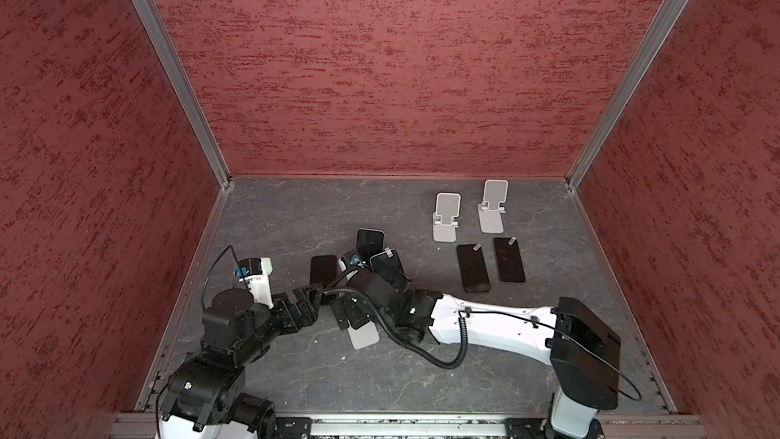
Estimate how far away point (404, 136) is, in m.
1.126
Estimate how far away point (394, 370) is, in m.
0.848
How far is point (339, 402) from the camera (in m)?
0.804
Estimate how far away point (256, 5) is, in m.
0.838
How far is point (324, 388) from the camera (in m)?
0.820
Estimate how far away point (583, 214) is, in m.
1.209
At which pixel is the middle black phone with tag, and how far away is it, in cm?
(475, 274), 100.3 cm
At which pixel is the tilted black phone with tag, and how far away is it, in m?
(386, 265), 0.869 m
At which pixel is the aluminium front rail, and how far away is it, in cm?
(334, 438), 76.6 cm
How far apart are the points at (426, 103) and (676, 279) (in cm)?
74.3
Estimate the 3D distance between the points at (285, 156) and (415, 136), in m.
0.429
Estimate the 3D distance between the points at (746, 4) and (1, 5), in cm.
124.8
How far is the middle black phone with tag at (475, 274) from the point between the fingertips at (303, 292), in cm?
49.6
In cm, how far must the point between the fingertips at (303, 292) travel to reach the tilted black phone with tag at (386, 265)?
22.3
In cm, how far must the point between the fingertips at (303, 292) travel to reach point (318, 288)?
5.2
